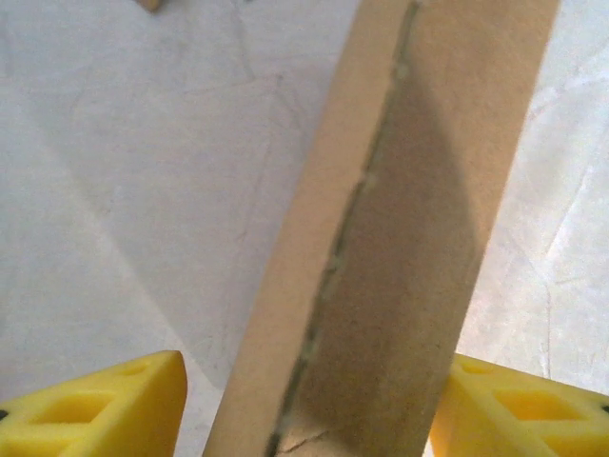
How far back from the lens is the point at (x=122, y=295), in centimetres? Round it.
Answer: around 21 centimetres
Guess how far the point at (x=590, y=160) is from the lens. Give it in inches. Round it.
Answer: around 9 inches
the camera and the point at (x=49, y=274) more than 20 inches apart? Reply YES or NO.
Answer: NO
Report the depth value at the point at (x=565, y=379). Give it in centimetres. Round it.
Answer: around 21 centimetres
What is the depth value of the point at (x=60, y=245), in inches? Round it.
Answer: around 8 inches
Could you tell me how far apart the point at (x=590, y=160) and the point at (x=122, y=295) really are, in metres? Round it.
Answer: around 0.29 metres
